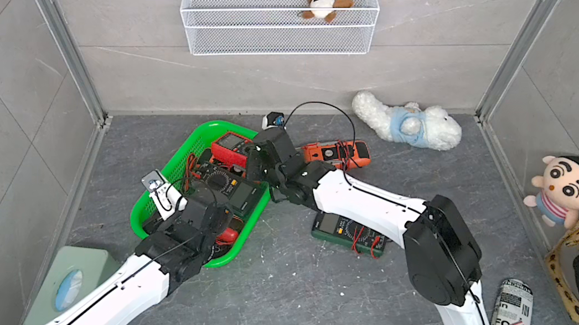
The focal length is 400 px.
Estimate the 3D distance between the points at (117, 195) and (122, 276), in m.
0.561
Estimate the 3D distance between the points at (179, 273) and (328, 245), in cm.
46.5
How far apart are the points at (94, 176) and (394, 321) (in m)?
0.827
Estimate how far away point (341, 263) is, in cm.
92.0
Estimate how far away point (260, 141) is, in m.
0.726
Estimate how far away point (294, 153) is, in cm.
73.1
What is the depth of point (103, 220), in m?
1.002
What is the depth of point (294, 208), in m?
1.020
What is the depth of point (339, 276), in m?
0.907
